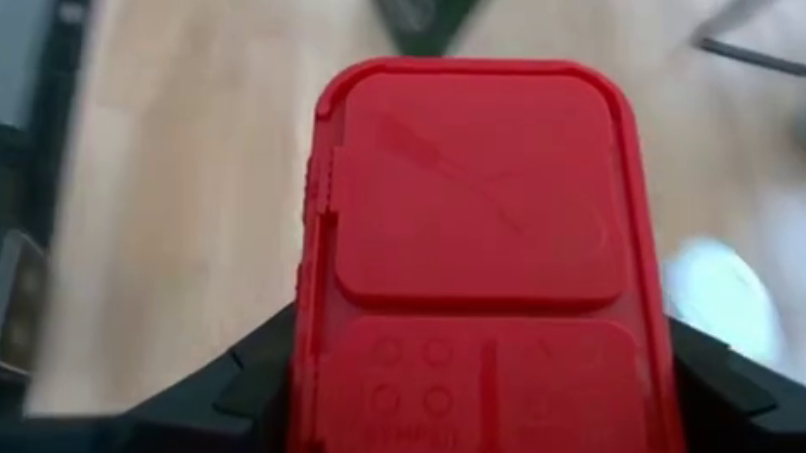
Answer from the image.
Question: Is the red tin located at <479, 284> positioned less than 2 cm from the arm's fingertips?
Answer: Nope

